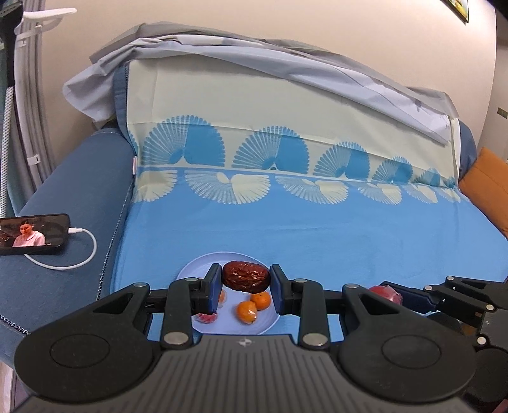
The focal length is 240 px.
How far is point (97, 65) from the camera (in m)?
0.494
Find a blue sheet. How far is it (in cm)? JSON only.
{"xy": [365, 235], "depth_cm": 63.6}
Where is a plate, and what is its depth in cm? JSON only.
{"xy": [226, 323], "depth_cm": 38.1}
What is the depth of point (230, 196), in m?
0.709
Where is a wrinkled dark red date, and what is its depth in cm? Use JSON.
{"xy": [240, 275], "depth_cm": 13.6}
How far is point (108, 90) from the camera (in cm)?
58.2
